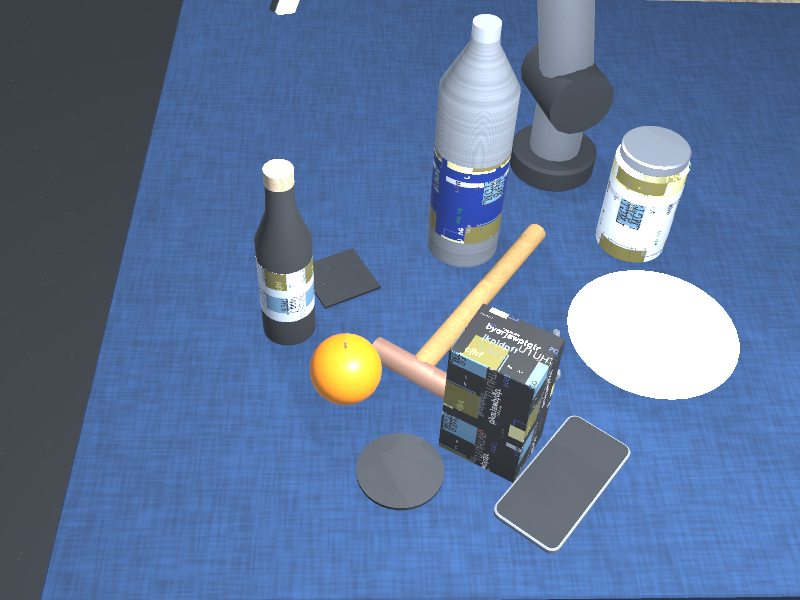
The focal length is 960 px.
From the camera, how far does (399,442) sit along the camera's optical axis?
0.995m

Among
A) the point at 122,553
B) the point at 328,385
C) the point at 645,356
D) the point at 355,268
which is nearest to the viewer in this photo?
the point at 122,553

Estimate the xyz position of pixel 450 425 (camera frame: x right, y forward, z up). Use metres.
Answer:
(0.051, 0.963, -0.126)

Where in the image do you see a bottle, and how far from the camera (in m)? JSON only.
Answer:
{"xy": [284, 260], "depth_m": 0.985}

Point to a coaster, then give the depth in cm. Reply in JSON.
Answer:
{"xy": [400, 471], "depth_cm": 97.2}

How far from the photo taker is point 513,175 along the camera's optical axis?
1.302 meters

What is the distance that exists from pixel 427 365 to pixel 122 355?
33.8 centimetres

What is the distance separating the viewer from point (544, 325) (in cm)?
111.9

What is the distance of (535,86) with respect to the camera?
1.209 metres

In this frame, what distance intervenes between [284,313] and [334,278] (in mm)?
125

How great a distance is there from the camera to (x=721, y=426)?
102.9 centimetres

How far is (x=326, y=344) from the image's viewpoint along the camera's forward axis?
1.002 m

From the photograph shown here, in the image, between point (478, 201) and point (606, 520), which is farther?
point (478, 201)

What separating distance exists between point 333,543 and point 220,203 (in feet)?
1.675

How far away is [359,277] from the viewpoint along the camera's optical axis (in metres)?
1.156

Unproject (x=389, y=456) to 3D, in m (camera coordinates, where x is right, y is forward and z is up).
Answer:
(-0.011, 0.983, -0.160)

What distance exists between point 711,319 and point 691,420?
0.462 feet

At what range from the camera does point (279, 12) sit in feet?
3.188
